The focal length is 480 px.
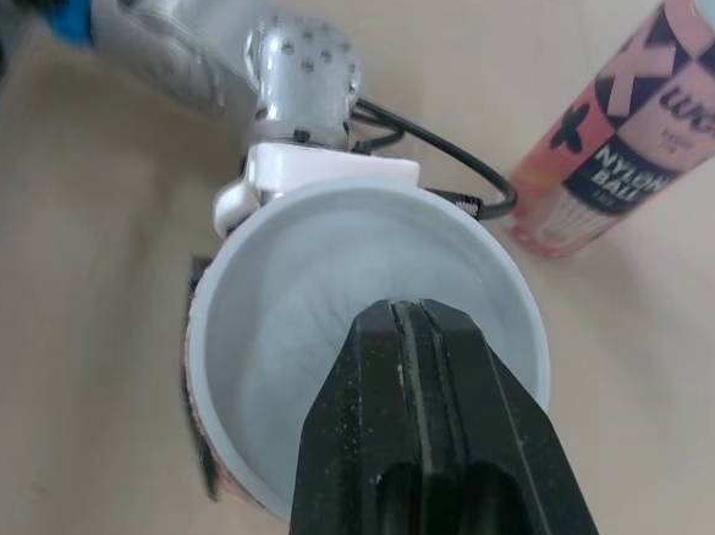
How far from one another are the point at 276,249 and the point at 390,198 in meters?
0.027

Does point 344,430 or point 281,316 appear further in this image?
point 281,316

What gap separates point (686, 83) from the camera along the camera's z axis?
0.612ft

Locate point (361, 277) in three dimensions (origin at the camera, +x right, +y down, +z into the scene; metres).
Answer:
(0.001, 0.002, 0.108)

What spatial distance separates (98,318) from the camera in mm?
208

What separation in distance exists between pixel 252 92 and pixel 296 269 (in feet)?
0.438

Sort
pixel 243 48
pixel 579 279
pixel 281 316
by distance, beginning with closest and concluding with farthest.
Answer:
1. pixel 281 316
2. pixel 243 48
3. pixel 579 279

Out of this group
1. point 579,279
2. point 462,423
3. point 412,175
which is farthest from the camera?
point 579,279

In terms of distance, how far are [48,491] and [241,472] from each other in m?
0.145

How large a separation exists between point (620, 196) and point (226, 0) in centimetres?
20.7

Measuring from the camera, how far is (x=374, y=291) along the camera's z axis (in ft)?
0.353

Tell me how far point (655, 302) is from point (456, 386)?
1.008 feet

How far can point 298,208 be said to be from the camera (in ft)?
0.329

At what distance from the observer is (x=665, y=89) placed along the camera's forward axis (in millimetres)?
193

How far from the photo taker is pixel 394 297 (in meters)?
0.108

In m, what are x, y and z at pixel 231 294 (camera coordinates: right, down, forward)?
(-0.025, 0.005, 0.096)

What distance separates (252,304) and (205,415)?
0.026m

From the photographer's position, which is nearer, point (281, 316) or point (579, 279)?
point (281, 316)

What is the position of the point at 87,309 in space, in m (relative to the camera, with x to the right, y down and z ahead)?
(-0.117, 0.018, 0.208)

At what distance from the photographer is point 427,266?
110 millimetres

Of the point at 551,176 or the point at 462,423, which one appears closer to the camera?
the point at 462,423

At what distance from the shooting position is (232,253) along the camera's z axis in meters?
0.092

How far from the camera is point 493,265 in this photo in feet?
0.353
